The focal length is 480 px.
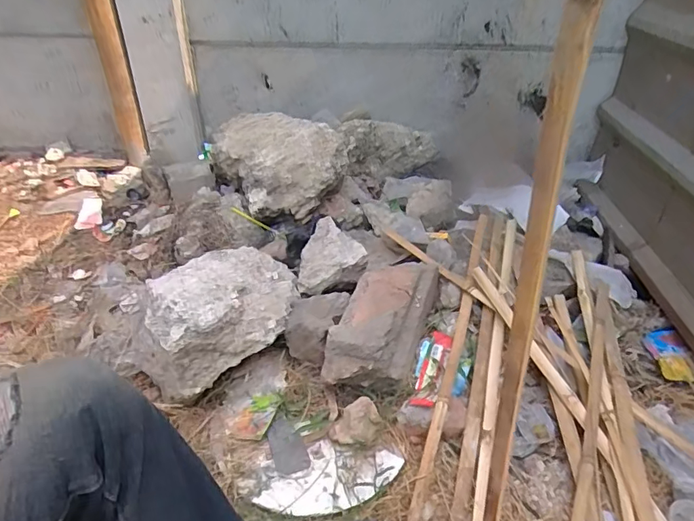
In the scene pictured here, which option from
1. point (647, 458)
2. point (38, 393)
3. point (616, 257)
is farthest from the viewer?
point (616, 257)

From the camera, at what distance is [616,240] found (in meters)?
1.259

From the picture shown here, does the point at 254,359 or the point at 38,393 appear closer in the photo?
the point at 38,393

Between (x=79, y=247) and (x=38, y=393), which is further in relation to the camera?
(x=79, y=247)

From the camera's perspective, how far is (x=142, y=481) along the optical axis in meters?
0.429

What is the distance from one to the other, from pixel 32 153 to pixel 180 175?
0.571 m

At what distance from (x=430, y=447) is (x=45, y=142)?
1.583 meters

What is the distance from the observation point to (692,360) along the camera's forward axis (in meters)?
1.006

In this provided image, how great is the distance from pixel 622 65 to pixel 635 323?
76.1 cm

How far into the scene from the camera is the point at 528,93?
150.1 centimetres

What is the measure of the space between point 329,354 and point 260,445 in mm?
205

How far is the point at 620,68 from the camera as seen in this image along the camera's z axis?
1.401 metres

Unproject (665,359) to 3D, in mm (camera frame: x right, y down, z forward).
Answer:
(669, 209, 1007)

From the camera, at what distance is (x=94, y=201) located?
139.3 centimetres

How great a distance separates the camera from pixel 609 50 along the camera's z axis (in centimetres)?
138.6

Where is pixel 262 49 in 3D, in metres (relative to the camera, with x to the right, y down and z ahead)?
(-0.247, -0.614, 1.397)

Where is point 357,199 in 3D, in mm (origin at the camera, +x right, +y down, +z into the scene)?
(30, -181, 1414)

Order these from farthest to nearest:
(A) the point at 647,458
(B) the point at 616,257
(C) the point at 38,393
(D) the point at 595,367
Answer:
(B) the point at 616,257 → (D) the point at 595,367 → (A) the point at 647,458 → (C) the point at 38,393

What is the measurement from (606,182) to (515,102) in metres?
0.370

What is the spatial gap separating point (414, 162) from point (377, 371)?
0.881 metres

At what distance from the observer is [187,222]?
122.9cm

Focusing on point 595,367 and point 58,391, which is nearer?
point 58,391

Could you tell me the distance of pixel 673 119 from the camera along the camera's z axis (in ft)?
3.772
